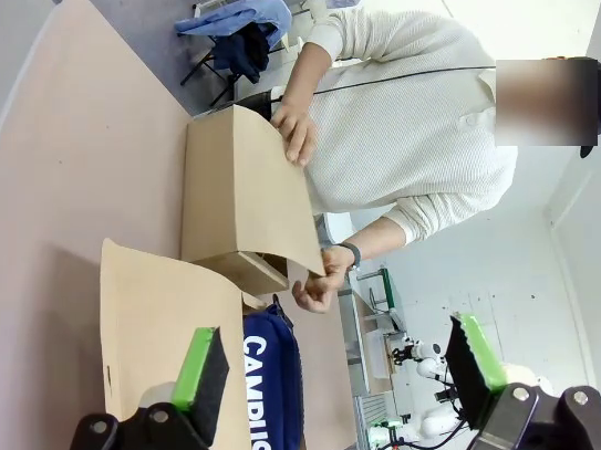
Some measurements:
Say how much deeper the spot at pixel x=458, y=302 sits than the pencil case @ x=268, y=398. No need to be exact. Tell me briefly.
Looks like 335 cm.
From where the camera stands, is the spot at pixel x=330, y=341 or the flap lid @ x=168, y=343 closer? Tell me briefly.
The flap lid @ x=168, y=343 is in front.
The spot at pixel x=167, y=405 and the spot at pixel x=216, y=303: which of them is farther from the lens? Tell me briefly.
It's the spot at pixel x=216, y=303.
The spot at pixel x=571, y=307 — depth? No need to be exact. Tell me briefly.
339 cm, roughly.
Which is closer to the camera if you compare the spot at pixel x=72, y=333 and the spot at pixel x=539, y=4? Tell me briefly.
The spot at pixel x=72, y=333 sits closer.
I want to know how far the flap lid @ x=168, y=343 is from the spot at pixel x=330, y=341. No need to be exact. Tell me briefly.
Somewhere around 80 cm.
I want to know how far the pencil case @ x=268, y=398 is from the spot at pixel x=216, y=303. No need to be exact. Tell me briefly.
About 15 cm.
